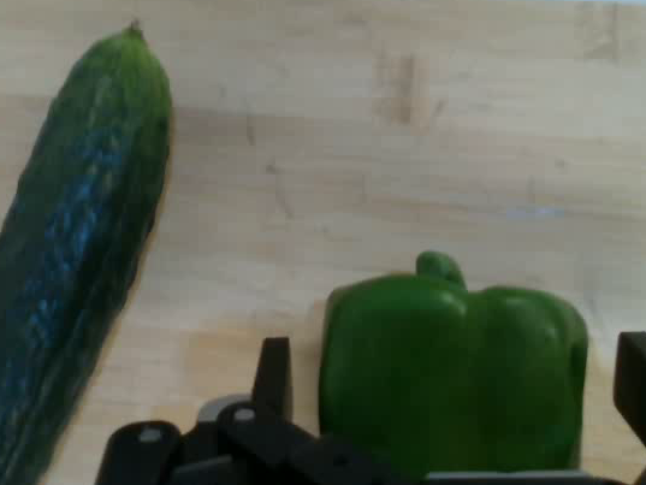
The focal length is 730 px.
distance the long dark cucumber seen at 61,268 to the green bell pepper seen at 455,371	0.111 metres
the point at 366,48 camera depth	0.250 metres
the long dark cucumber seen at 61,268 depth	0.202 metres
